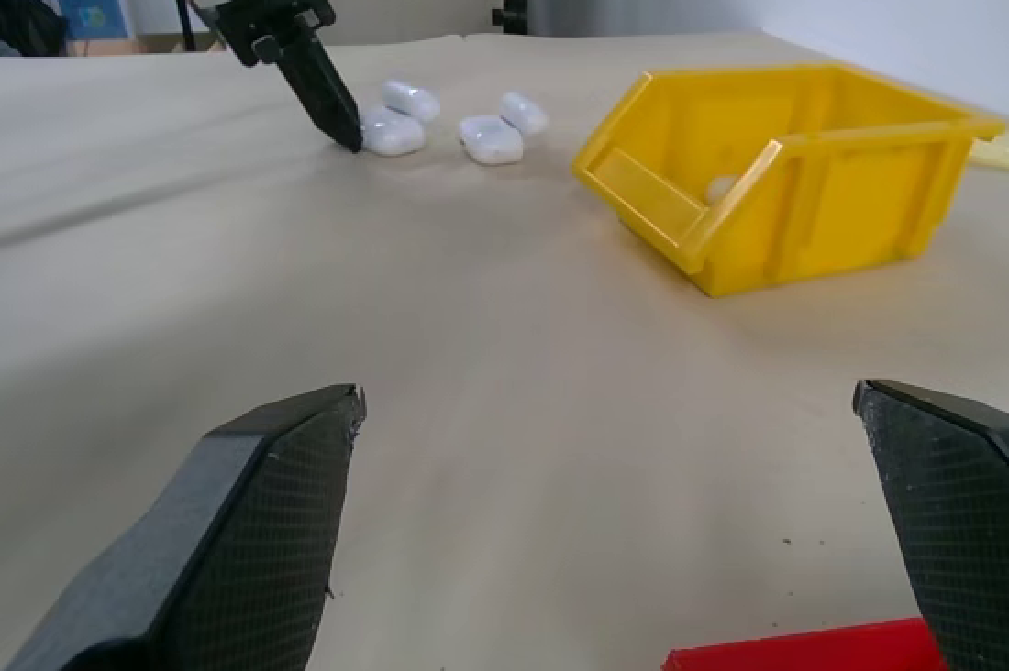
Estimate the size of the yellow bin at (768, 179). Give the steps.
True span ≈ 19.6 cm
Edges: (594, 187), (960, 172)
Span in the image = √((960 − 594)² + (187 − 172)²) = 366 px
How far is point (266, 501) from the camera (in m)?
0.071
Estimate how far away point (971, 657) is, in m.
0.074
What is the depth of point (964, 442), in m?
0.077
